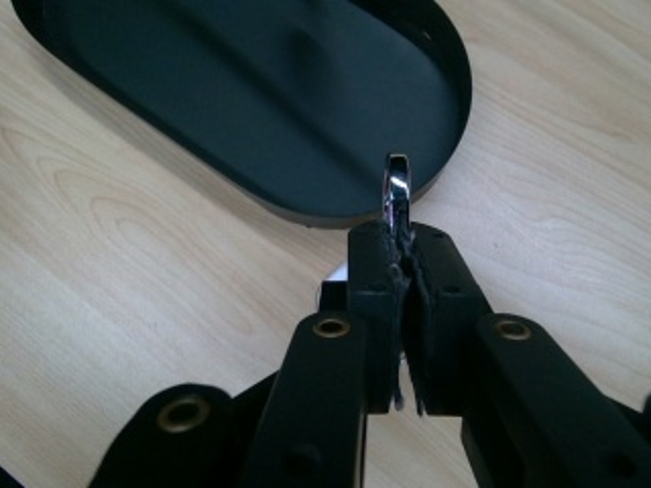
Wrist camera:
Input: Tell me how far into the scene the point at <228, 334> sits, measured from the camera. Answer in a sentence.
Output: It's 0.253 m away.
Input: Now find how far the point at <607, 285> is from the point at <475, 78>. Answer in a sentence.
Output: My estimate is 0.148 m.
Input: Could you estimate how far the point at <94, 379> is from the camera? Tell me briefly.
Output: Around 0.254 m.
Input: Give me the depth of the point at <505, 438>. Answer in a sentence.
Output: It's roughly 0.062 m from the lens.
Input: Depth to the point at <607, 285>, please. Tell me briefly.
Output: Approximately 0.242 m.
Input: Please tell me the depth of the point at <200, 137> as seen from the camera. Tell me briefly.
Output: 0.275 m, roughly.
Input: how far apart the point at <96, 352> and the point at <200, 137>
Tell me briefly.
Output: Straight line: 0.137 m.
